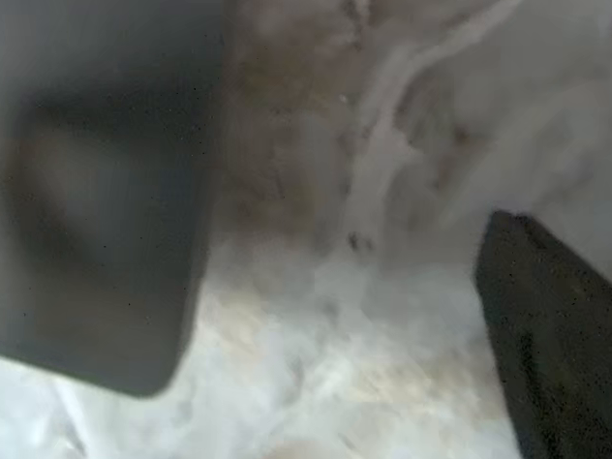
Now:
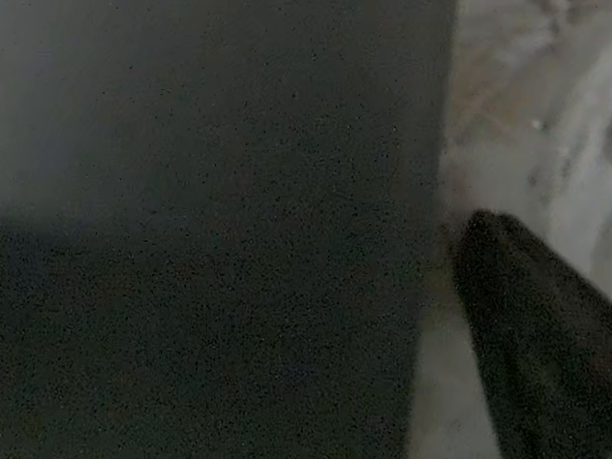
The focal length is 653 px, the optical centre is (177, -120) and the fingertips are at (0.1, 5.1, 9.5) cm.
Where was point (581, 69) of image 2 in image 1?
[378, 61]
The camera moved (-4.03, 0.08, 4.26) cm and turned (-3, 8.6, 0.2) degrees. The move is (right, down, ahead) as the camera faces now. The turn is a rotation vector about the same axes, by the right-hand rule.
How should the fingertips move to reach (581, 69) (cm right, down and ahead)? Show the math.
Same point in image 1: (378, 61)
Lens distortion: small
Corrected for the turn = (378, 61) rotated by (3, -8.6, -0.2) degrees = (273, 19)
Parallax in x = 273 - 581 = -308 px
Pixels from centre = 273 - 177 = 96 px
Depth = (focal length × move right - pixels from centre × move ahead) / parallax = (653 × (-4.03) - 96 × 4.26) / (-308) = (-2631.59 - 408.96) / (-308) = -3040.55 / (-308) = 9.9 cm
Right of the camera ≈ 6.1 cm
Down from the camera ≈ 2.7 cm
Offset = (right, down, depth) - fingertips = (6.1, 2.7, 9.9) - (0.1, 5.1, 9.5) = (6.0, -2.4, 0.4) cm
If I closed now, would that point be between the fingertips? no
